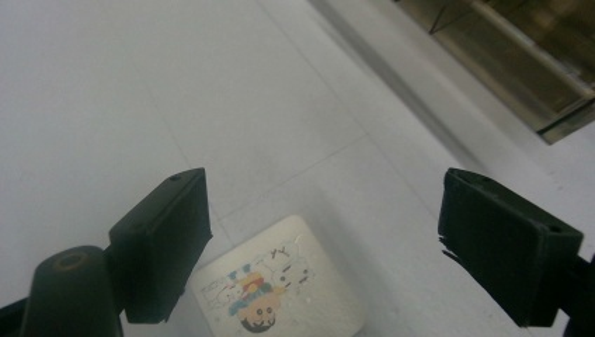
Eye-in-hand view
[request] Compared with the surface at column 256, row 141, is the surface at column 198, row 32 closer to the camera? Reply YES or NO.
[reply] NO
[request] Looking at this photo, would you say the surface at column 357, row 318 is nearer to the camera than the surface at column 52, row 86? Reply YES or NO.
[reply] YES
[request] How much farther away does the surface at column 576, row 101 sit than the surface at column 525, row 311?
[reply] 2.1 inches
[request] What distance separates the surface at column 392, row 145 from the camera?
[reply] 6.8 inches
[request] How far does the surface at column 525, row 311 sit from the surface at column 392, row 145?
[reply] 4.6 inches
